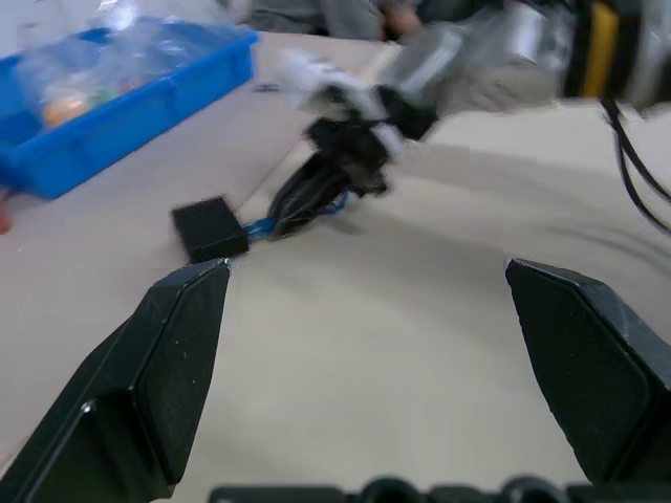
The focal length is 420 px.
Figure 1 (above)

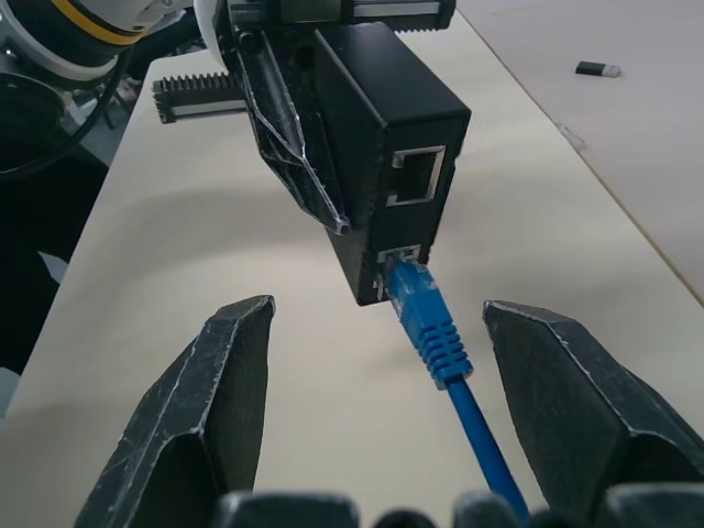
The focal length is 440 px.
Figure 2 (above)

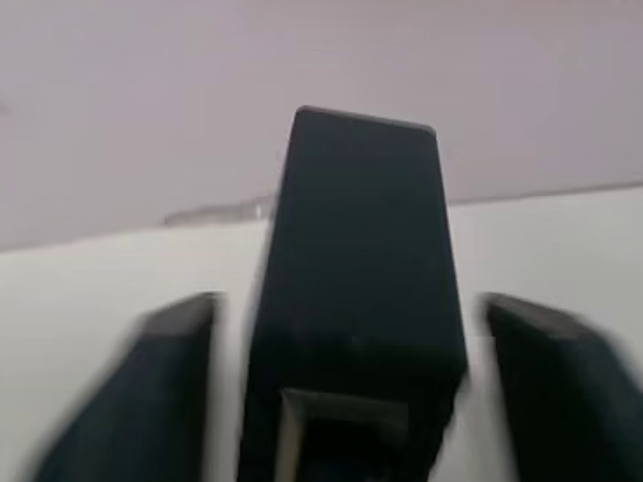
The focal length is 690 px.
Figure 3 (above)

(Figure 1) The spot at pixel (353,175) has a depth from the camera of thirty centimetres.
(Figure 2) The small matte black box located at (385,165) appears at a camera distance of nine centimetres.
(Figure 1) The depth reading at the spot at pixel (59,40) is forty-four centimetres.
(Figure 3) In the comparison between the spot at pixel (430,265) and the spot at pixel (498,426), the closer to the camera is the spot at pixel (430,265).
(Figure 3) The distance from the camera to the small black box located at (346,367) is six centimetres.
